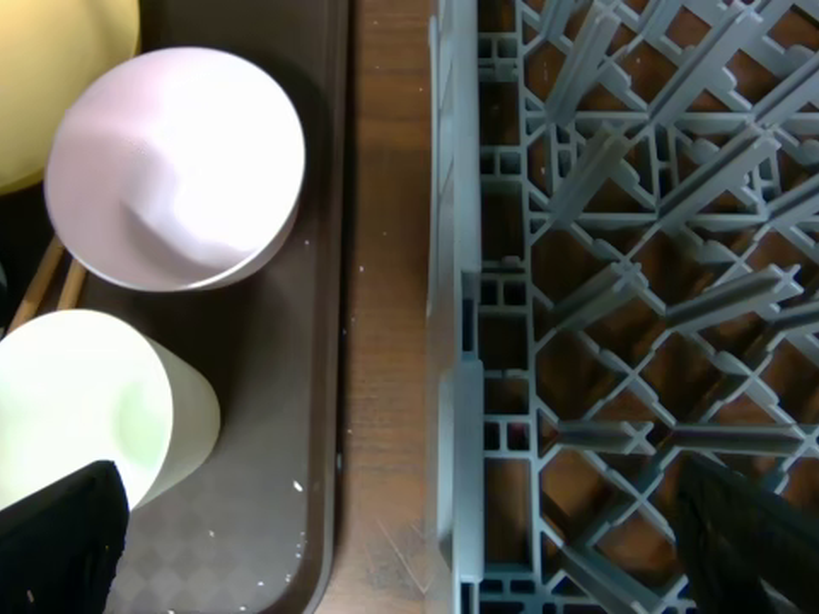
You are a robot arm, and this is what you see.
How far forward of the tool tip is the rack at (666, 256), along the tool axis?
18.9 cm
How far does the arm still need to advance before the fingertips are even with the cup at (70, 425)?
11.0 cm
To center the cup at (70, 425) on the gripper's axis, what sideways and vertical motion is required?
12.9 cm to the left, 6.6 cm down
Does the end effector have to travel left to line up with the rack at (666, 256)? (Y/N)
N
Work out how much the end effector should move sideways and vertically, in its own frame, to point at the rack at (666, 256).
13.8 cm to the right, 2.1 cm down
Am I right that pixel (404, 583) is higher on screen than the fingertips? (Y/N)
N
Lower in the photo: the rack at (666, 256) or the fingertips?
the fingertips
